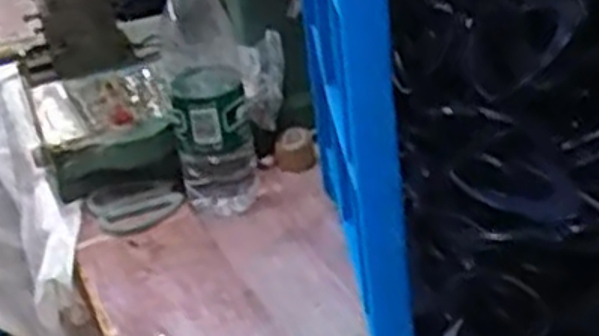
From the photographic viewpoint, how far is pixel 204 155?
87.3 cm

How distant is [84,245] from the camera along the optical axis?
874 millimetres

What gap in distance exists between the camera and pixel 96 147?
2.865 feet

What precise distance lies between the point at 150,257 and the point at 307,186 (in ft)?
0.543

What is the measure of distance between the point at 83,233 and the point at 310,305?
230 mm

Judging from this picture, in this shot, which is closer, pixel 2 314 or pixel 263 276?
pixel 263 276

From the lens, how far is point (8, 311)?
133.7 cm

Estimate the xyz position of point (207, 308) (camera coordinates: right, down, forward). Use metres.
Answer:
(-0.070, 0.108, 0.780)

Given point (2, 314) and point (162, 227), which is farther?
point (2, 314)

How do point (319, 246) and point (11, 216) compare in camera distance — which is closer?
point (319, 246)

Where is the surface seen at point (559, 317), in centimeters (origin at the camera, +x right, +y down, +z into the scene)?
(13.4, 7.7, 52.0)

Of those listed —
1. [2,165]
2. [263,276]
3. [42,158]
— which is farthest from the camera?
[2,165]

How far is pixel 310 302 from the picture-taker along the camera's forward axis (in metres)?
0.774

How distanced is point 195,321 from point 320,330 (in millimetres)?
97

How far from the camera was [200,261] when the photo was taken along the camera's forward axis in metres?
0.817

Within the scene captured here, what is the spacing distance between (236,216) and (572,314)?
0.415 metres

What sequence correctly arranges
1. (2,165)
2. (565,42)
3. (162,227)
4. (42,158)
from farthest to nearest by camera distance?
(2,165) > (42,158) > (162,227) > (565,42)

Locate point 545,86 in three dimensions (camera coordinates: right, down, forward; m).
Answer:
(0.128, -0.042, 0.519)

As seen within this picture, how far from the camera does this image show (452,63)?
22.39 inches

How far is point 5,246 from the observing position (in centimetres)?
132.0

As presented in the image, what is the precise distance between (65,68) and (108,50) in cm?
4.8

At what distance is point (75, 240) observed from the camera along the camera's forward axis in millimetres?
873

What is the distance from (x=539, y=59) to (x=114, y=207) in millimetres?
502
